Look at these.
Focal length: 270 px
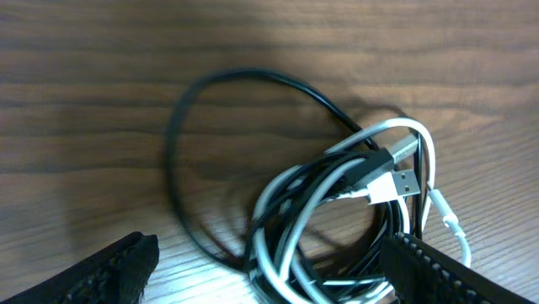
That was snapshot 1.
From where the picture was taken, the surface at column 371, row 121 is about 6 inches away.
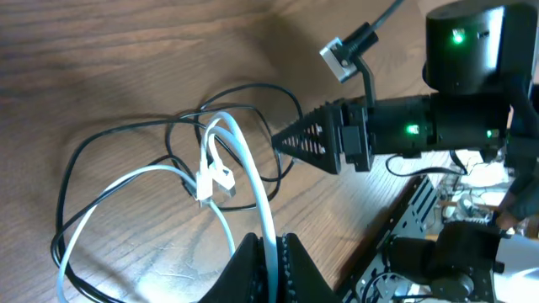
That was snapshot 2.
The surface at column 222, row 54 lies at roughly 14 inches from the camera.
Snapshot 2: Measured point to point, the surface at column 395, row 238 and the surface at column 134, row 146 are 15 inches apart.
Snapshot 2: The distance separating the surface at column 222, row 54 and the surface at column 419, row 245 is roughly 15 inches.
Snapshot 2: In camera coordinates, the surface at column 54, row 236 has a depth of 9 inches.
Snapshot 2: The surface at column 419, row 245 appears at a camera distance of 15 inches.
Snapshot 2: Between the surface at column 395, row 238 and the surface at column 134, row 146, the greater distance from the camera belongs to the surface at column 395, row 238.
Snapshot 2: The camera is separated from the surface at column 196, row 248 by 12 inches.
